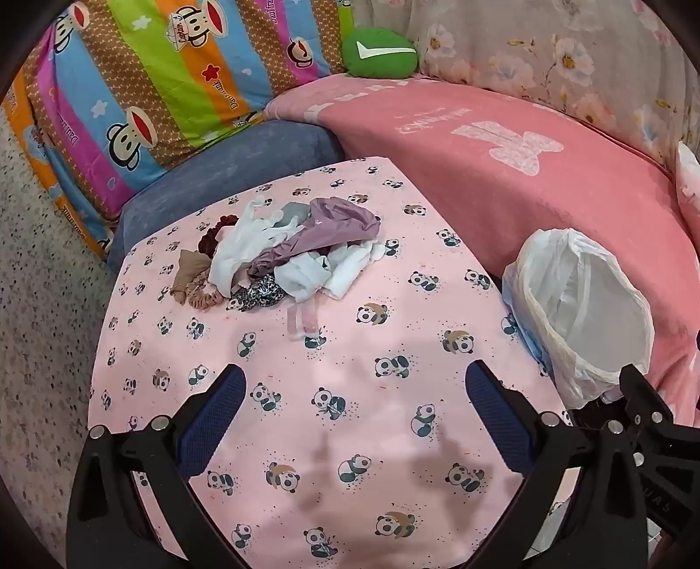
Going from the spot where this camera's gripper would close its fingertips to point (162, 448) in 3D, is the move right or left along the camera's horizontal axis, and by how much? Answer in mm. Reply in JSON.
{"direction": "left", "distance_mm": 56}

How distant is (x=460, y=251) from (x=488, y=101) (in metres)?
0.70

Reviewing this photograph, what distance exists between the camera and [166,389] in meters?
0.27

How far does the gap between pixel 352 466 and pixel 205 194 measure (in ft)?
2.21

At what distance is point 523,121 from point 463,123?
21.9 cm

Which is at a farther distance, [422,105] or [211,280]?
[422,105]

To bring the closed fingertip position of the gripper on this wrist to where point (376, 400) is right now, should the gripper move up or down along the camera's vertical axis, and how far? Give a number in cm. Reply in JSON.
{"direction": "down", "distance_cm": 7.5}

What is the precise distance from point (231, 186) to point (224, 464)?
2.088 feet

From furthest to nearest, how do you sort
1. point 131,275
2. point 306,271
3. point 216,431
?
1. point 131,275
2. point 306,271
3. point 216,431

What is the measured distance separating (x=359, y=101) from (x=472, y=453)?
2.901ft

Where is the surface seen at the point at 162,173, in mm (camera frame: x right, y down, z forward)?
(-707, -416, 732)

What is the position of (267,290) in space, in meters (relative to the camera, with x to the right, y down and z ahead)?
(-0.105, 0.004, 0.308)

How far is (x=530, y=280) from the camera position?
10.41 inches

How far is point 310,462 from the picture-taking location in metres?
0.21

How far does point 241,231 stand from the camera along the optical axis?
0.36 metres

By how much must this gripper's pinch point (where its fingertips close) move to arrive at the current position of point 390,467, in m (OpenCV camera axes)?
(0.031, 0.128, 0.072)

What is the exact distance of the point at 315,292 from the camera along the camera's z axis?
304 mm

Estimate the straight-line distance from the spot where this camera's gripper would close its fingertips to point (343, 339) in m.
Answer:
0.16

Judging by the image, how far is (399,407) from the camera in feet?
0.78

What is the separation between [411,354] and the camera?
0.881 feet

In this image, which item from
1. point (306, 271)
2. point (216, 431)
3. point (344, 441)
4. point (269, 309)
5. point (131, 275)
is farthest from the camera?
point (131, 275)

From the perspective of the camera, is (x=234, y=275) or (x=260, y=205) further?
(x=260, y=205)

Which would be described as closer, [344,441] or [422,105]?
[344,441]

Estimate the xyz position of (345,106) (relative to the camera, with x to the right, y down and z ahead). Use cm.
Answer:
(-3.3, -54.5, 68.0)

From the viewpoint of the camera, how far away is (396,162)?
56.9 cm

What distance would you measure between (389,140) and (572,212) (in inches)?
16.24

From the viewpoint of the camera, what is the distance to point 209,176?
643mm
